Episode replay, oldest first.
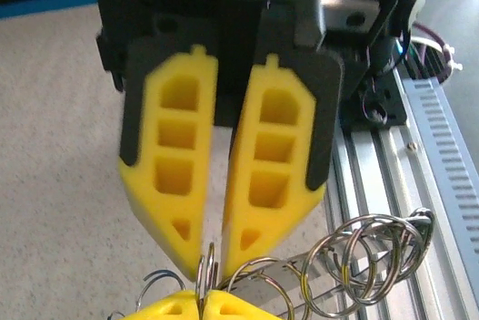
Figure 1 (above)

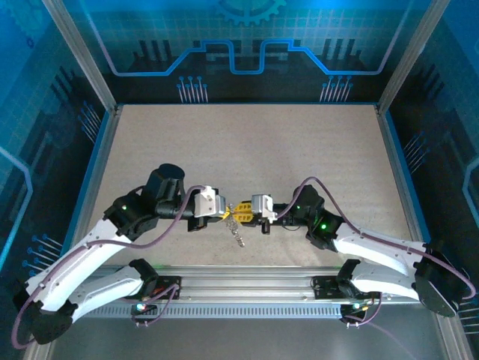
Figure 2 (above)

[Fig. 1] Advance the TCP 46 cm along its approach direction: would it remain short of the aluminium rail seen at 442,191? no
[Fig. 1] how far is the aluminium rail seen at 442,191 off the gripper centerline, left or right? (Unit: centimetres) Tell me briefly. Something like 24.0 cm to the right.
